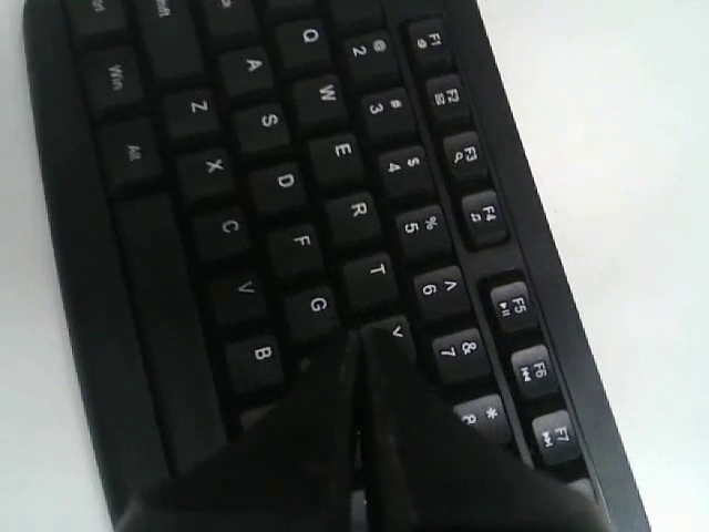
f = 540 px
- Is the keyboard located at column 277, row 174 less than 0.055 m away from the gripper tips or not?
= no
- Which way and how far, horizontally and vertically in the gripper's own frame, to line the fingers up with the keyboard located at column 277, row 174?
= left: 0.023 m, up: 0.036 m
